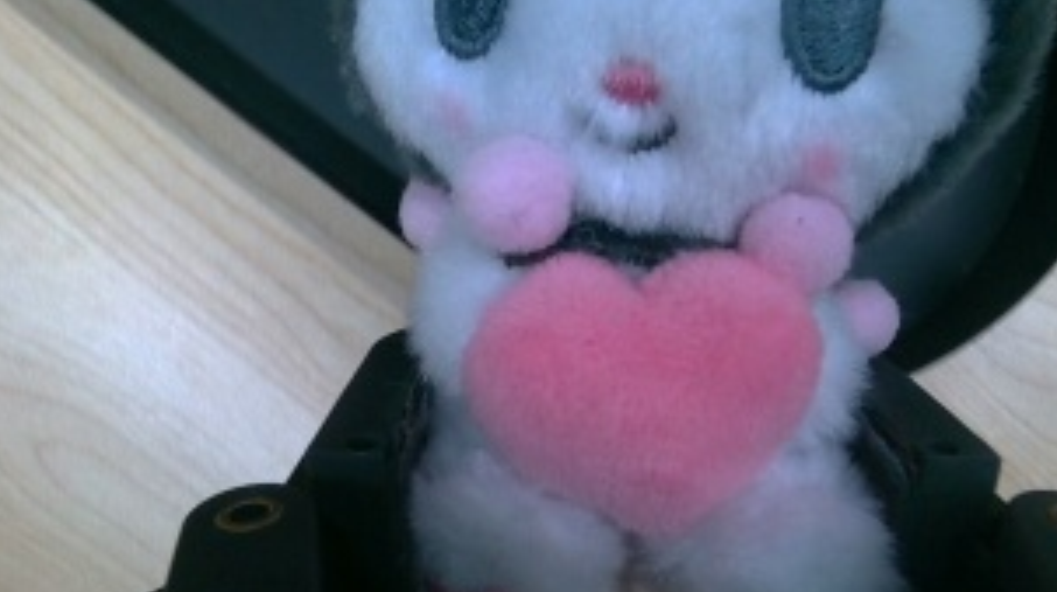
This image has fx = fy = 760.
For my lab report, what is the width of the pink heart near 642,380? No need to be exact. 26 millimetres
